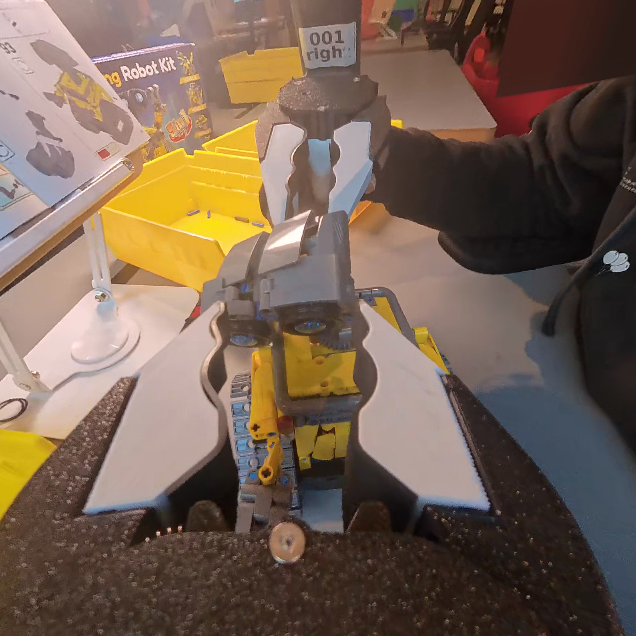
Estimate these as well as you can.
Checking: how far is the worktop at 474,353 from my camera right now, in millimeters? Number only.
337
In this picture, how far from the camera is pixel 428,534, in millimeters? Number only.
61
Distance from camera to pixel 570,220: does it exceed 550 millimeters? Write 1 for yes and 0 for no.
0
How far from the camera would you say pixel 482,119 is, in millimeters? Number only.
707
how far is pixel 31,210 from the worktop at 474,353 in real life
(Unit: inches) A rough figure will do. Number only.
16
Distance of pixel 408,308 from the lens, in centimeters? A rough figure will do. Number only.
39
